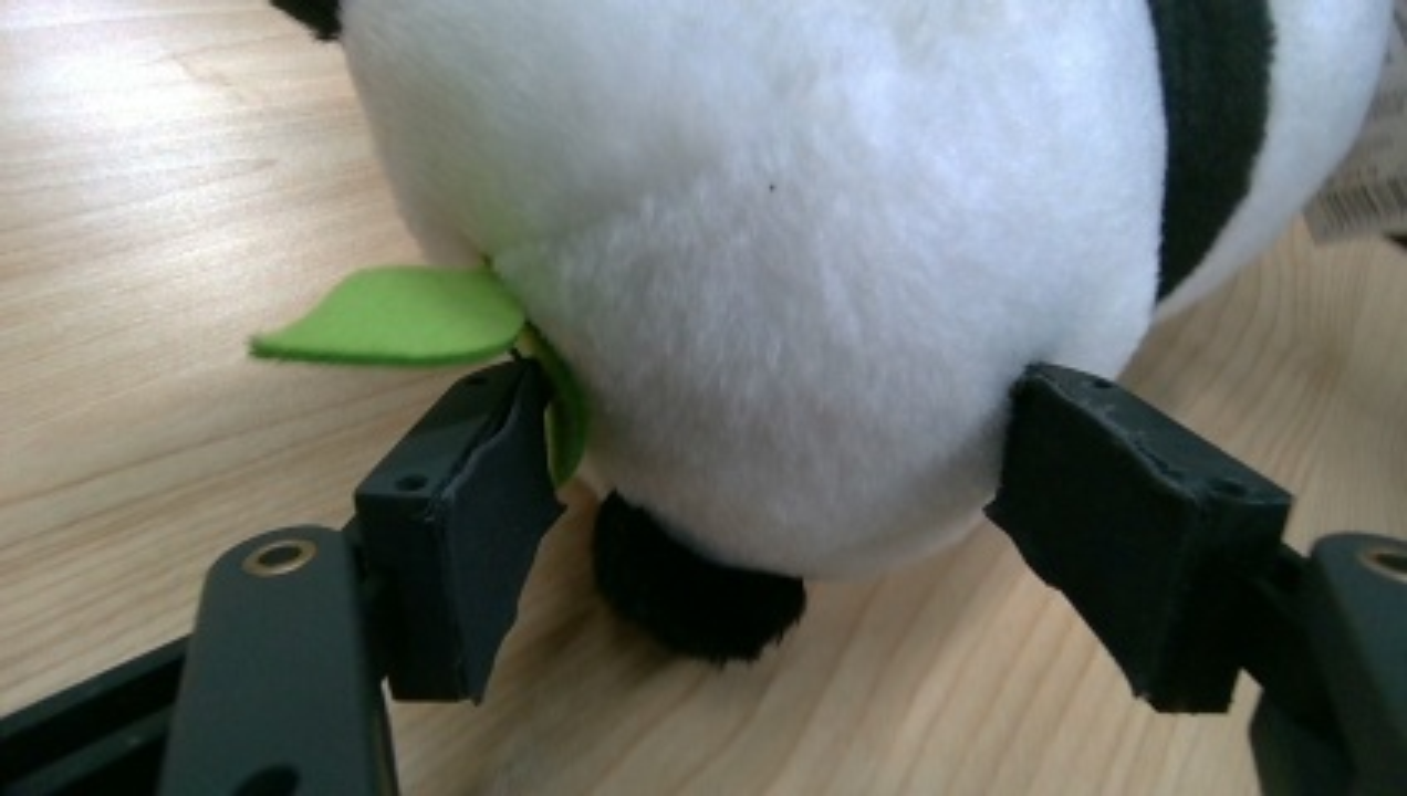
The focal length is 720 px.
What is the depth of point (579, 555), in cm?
13.2
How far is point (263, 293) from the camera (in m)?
0.148
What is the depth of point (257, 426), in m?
0.129
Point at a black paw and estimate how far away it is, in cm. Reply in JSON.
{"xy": [698, 598], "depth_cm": 12.5}
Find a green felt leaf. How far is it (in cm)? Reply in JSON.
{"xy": [389, 323], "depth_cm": 7.6}
